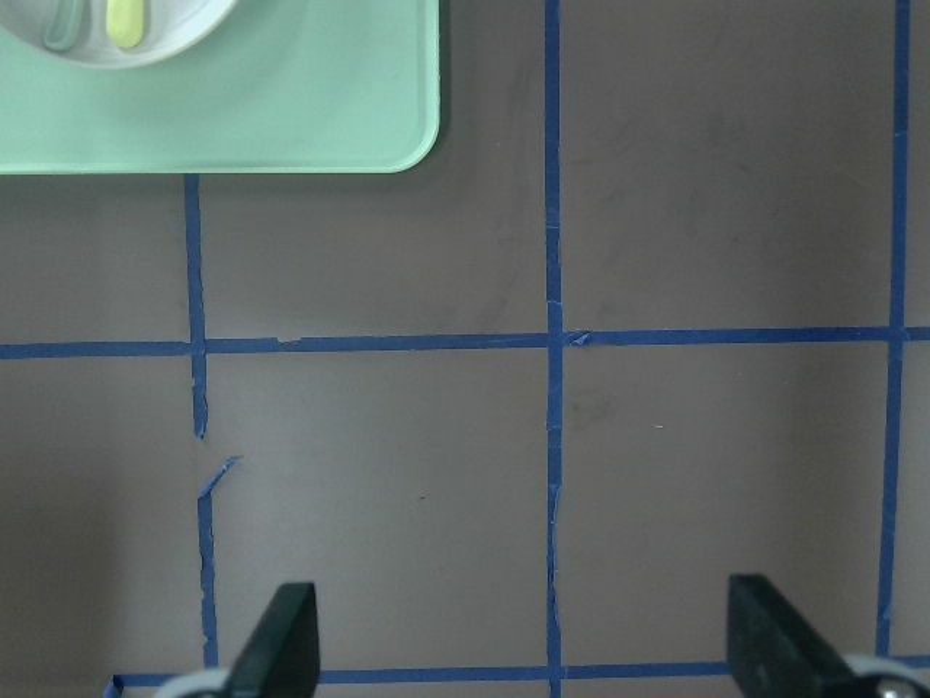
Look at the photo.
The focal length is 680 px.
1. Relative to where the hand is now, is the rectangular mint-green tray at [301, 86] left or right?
The rectangular mint-green tray? left.
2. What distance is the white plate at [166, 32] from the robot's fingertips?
Around 436 millimetres to the white plate.
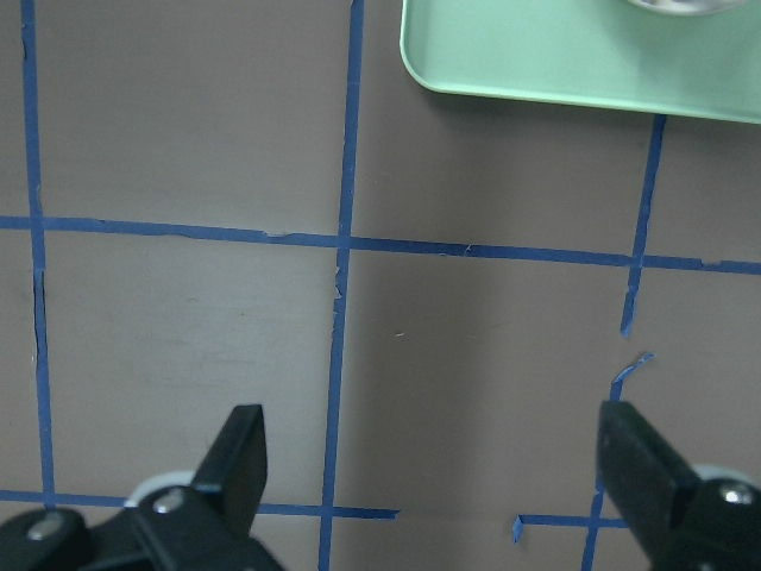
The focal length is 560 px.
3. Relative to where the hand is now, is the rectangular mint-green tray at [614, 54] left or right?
The rectangular mint-green tray? right.
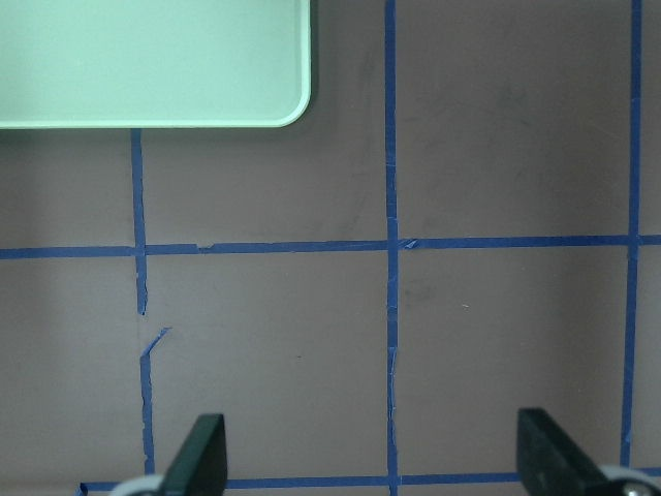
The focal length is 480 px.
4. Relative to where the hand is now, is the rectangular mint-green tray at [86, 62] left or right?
The rectangular mint-green tray? left.
